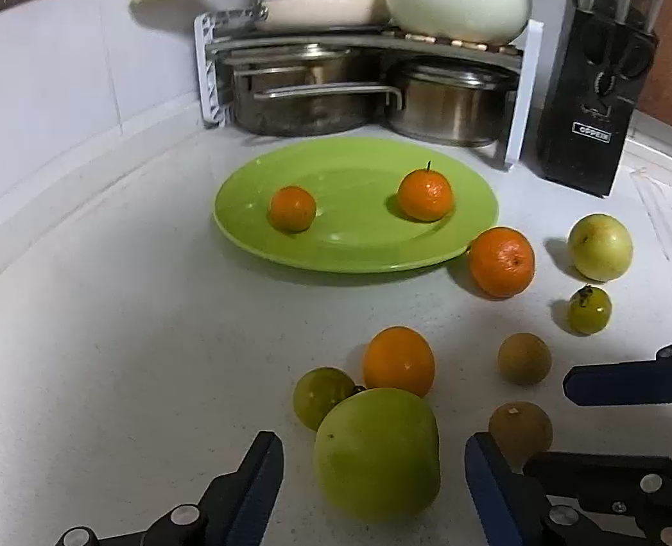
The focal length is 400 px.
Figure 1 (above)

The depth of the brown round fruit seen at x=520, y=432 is 5 in.
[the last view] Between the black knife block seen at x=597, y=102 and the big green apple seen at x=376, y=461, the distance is 16 in.
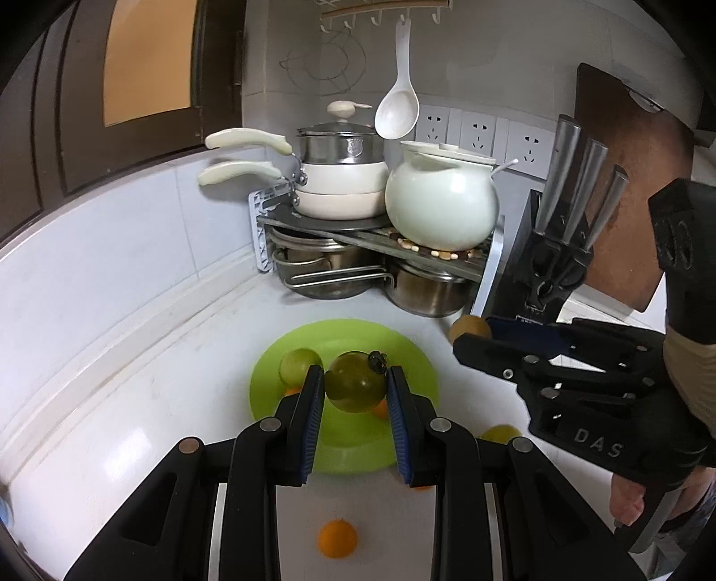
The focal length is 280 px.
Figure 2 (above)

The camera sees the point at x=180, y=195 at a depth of 13 in.
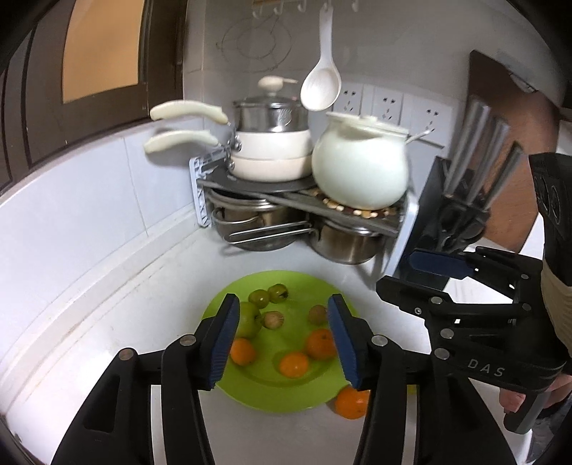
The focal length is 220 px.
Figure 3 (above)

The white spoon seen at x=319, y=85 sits 12 in from the camera.
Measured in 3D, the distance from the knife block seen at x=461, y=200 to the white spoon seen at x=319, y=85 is 11 in.
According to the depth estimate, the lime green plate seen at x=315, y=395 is 8 in from the camera.
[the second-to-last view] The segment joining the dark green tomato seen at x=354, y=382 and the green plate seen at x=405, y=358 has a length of 10 in.
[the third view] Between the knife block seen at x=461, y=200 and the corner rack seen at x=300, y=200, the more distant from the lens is the corner rack.
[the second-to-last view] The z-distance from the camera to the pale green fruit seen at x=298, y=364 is 11 in.
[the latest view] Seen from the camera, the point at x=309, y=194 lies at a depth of 14 in.
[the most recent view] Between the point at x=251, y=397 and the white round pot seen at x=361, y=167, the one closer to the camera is the point at x=251, y=397.
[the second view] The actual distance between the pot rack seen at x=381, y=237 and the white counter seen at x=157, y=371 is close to 15 in.
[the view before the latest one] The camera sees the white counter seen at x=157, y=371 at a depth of 12 in.
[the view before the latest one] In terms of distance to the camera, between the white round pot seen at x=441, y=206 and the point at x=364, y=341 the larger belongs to the point at x=364, y=341.
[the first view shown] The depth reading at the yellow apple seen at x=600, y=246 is 9 in.
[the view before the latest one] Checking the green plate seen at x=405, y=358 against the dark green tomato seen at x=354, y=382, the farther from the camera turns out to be the green plate.
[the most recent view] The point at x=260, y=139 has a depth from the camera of 13 in.
